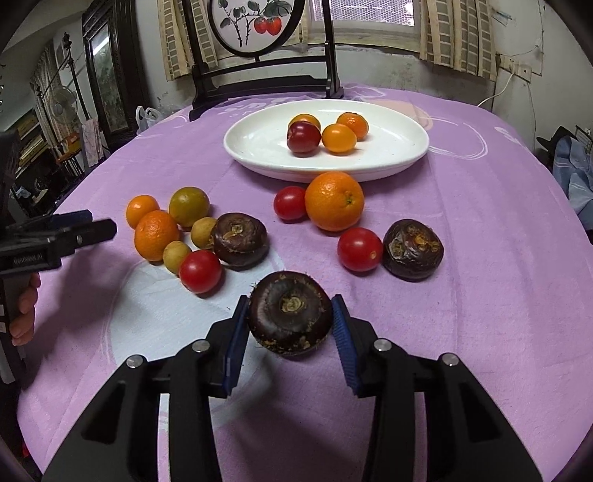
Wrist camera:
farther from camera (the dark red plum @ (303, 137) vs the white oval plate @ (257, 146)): the white oval plate
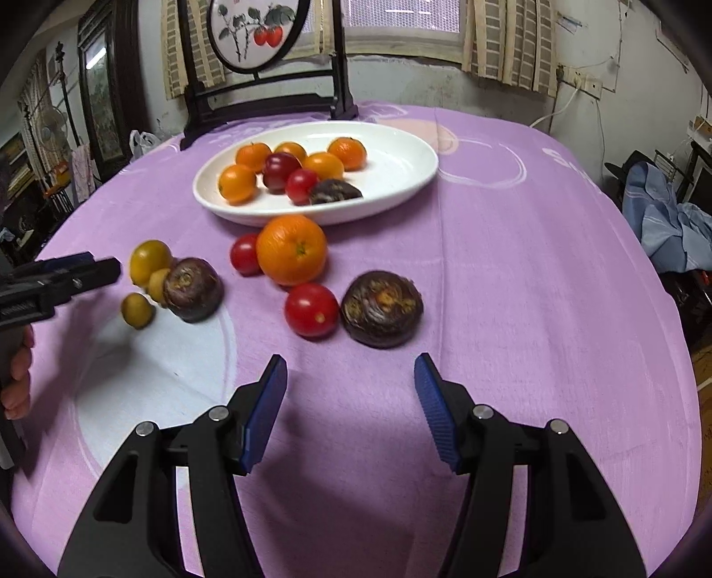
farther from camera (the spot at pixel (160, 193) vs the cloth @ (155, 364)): the spot at pixel (160, 193)
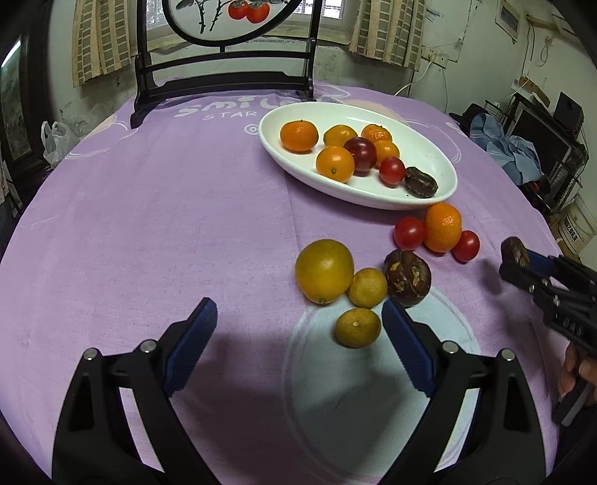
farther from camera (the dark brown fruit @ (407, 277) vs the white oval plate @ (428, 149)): the white oval plate
